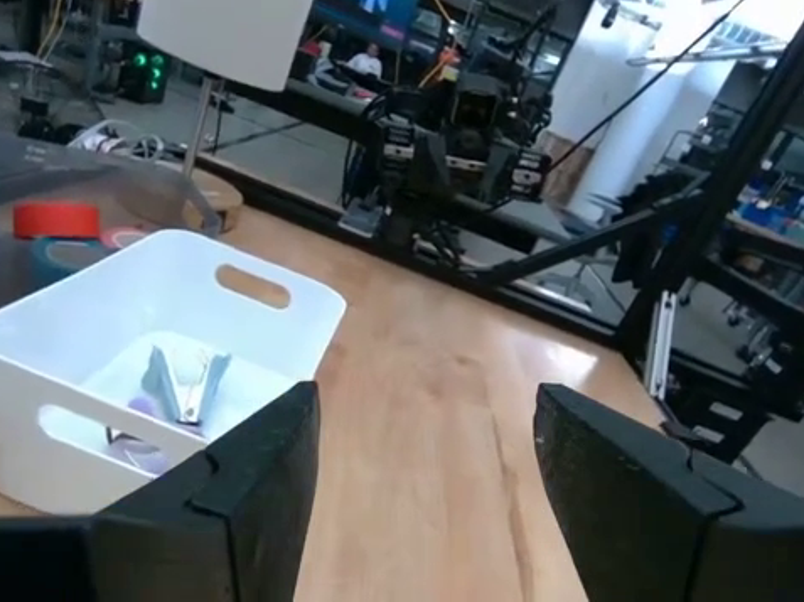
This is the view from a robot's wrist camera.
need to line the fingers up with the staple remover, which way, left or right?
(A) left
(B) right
(A)
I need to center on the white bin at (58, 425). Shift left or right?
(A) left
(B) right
(A)
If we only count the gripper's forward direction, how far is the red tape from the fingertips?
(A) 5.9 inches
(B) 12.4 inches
(B)
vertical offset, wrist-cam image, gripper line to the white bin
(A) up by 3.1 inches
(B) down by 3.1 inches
(B)
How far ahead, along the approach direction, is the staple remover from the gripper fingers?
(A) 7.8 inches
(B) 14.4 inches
(A)
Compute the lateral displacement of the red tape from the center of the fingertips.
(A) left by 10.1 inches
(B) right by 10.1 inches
(A)
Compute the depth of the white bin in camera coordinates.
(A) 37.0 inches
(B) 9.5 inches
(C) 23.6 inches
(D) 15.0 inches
(B)
